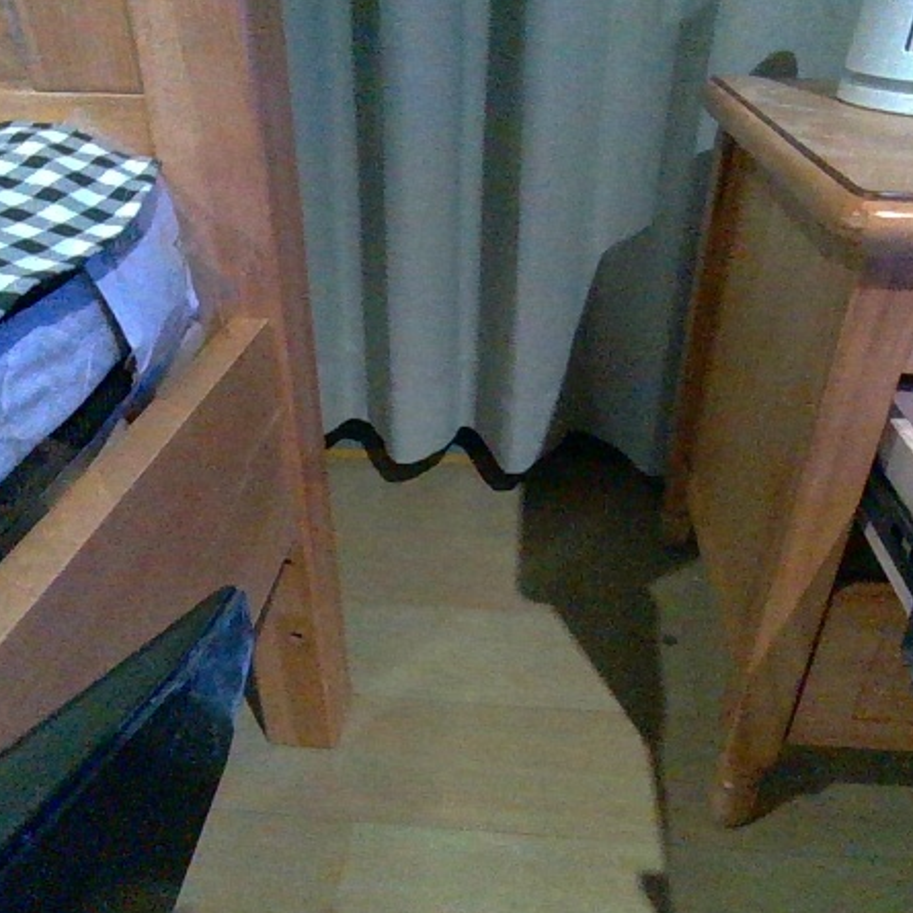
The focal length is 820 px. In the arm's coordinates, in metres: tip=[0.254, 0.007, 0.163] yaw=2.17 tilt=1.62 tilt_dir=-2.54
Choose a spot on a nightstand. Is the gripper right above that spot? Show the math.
Nightstand: at (809, 358)
Where the gripper would land: below the picture
Error right in the picture ≈ 0.164 m
Error up in the picture ≈ 0.342 m
Picture right, in the arm's axes = (cos(yaw), sin(yaw)) = (cos(2.17), sin(2.17)) = (-0.564, 0.826)
Picture up, in the arm's axes = (-sin(yaw), cos(yaw)) = (-0.826, -0.564)
Move = error right × picture right + error up × picture up = 0.164 × (-0.564, 0.826) + 0.342 × (-0.826, -0.564) = (-0.375, -0.057) m
Goal = tip + move = (0.254, 0.007) + (-0.375, -0.057) = (-0.121, -0.050) m
Length of the move = √((-0.375)² + (-0.057)²) = 0.379 m
Lined up (within 0.02 m)? 0.379 ≥ 0.02, so no
